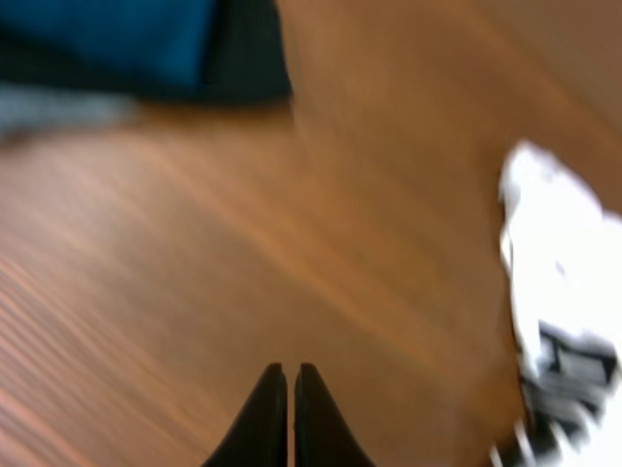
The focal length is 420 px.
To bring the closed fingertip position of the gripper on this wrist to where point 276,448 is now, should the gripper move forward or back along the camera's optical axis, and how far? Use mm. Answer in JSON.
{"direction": "back", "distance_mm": 30}

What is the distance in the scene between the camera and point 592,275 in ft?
1.51

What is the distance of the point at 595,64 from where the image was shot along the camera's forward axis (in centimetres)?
47.3

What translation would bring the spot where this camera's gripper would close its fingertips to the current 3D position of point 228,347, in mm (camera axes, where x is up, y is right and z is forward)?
(-59, -63, 248)

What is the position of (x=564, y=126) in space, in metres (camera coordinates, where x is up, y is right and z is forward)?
(0.126, 0.297, 0.503)

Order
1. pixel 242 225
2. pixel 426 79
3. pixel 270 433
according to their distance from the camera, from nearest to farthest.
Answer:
pixel 270 433, pixel 242 225, pixel 426 79

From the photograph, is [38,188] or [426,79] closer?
[38,188]

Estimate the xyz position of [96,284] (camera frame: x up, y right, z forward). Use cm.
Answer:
(-4.0, -16.8, 32.0)

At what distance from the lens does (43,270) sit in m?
0.31

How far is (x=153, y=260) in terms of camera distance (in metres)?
0.34

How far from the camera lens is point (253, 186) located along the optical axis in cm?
37.4

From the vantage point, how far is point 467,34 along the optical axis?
0.48 meters

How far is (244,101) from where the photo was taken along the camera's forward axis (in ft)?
1.14

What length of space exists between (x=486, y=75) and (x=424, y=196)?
17.3cm

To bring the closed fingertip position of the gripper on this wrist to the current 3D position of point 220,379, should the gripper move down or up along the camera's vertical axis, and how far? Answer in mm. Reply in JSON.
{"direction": "down", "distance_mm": 84}

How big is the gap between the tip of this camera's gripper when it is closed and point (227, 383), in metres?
0.27

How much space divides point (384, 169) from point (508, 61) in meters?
0.22

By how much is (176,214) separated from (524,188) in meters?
0.35

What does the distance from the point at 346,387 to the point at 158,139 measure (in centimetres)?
26.9

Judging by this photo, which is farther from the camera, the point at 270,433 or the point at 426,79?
the point at 426,79

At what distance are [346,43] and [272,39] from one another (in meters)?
0.12

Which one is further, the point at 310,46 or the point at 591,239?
the point at 591,239

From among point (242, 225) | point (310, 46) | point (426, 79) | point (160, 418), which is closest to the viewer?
point (160, 418)

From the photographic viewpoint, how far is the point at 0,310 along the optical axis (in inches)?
11.71

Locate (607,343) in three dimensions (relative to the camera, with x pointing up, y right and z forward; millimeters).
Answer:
(-114, 307, 444)

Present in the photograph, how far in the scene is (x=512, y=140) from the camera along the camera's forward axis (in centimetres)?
47.5

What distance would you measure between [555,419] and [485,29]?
42.6 centimetres
